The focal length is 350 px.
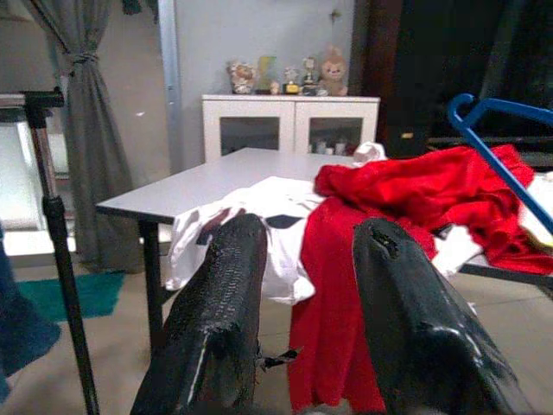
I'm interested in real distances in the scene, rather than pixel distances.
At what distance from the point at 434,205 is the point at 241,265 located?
1.597 feet

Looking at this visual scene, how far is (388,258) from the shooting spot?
7.5 cm

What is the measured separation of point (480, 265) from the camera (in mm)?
454

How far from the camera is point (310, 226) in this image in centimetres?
53.1

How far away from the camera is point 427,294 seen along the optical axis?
64 millimetres

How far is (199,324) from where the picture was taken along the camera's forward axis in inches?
2.33

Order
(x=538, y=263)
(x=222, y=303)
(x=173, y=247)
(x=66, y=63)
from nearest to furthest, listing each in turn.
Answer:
(x=222, y=303), (x=538, y=263), (x=173, y=247), (x=66, y=63)

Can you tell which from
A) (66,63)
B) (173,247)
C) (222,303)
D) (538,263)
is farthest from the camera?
(66,63)

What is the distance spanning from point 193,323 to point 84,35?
1.766 m

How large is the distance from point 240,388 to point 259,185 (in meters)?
0.716

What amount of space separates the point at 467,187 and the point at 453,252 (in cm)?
12.5

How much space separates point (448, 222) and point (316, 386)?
322 millimetres

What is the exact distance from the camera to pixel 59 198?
2.035ft

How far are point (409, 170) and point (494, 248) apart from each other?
16.3cm

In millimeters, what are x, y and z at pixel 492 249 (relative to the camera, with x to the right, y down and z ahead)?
(285, 55, 470)

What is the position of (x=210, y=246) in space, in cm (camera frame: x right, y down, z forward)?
(-1.6, 0.9, 7.9)

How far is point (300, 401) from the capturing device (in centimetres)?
57.1

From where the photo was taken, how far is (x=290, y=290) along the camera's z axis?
1.677ft

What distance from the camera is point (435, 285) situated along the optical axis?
0.216ft

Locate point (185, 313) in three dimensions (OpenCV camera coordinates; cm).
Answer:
(-1.7, 1.9, 6.3)

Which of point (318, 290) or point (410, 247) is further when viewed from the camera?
point (318, 290)

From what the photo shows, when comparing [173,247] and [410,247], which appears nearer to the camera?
[410,247]

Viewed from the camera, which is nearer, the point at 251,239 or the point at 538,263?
the point at 251,239
